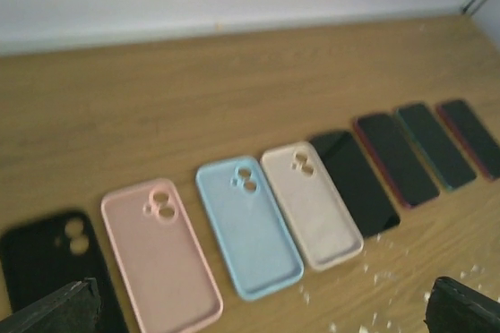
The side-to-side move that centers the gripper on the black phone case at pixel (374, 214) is 14.2 cm to the right.
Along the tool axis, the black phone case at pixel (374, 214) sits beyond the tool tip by 30.1 cm.
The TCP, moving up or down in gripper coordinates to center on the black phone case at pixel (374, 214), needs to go 15.9 cm down.
